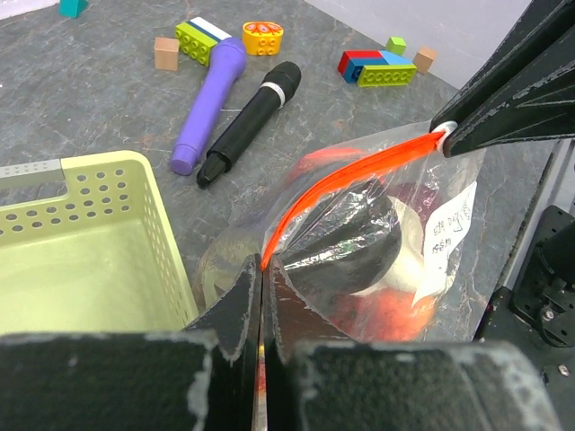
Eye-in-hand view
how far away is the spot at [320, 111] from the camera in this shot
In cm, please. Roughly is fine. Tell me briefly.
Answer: 54 centimetres from the camera.
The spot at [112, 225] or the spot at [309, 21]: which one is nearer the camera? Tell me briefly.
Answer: The spot at [112, 225], by the look of it.
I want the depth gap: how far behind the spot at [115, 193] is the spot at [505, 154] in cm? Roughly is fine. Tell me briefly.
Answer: My estimate is 25 centimetres.
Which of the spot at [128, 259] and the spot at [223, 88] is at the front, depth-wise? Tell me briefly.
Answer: The spot at [128, 259] is closer.
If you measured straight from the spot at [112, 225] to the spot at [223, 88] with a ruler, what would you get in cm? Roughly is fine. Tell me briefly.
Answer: roughly 22 centimetres
